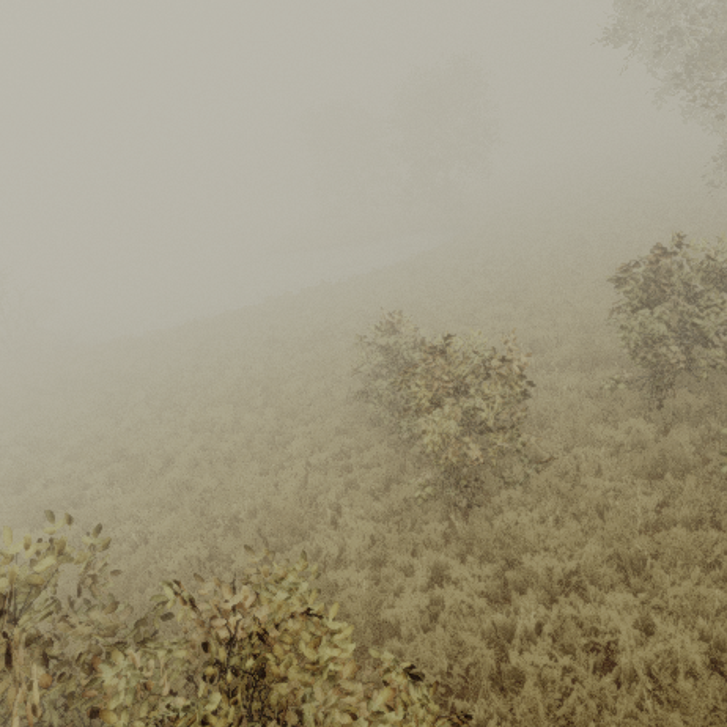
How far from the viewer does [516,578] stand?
6786 millimetres

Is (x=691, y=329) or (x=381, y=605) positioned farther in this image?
(x=691, y=329)

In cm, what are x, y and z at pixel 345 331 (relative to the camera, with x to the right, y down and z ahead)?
(-71, -129, 1895)

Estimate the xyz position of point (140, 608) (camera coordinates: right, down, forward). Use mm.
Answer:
(-3364, 3638, 7823)

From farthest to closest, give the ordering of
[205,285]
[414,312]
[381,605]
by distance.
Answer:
[205,285]
[414,312]
[381,605]

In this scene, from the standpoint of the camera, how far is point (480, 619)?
6496 mm

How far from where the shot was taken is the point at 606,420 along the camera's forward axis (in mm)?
10016

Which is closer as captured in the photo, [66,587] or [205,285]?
[66,587]

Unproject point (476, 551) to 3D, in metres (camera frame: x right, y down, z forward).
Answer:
(1.48, 2.45, 7.03)

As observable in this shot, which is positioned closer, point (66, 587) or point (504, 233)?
point (66, 587)

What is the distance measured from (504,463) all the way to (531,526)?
185 cm

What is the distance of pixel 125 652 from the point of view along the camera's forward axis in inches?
160

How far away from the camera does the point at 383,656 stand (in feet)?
15.1

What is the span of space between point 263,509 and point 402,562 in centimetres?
320

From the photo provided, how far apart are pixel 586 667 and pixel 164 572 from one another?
6.04 m

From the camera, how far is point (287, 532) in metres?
8.42

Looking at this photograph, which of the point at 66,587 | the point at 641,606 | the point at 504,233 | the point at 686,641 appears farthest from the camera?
the point at 504,233

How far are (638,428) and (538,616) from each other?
13.0 feet

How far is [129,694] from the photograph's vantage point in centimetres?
376
